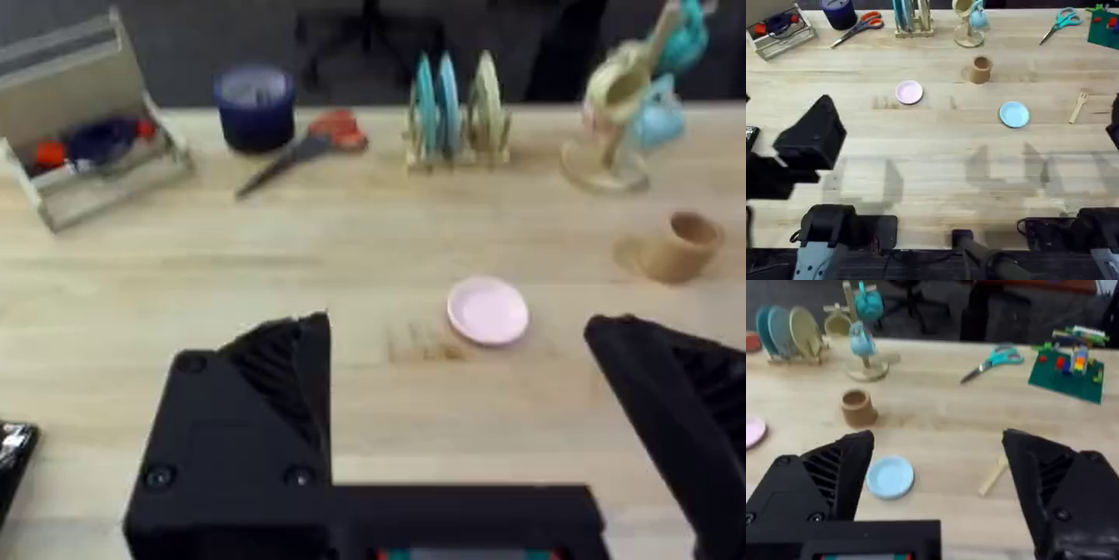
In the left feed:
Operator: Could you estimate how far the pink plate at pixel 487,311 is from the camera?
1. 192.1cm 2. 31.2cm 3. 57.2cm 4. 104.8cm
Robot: 3
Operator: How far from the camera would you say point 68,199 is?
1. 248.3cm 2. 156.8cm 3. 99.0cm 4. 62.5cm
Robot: 4
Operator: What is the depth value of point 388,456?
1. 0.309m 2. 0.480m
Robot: 2
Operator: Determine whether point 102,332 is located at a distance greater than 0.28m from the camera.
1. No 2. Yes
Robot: 2
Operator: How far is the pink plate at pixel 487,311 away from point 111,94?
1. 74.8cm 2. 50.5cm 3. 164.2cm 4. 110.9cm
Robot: 2
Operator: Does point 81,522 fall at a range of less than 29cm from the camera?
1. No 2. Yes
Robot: 1
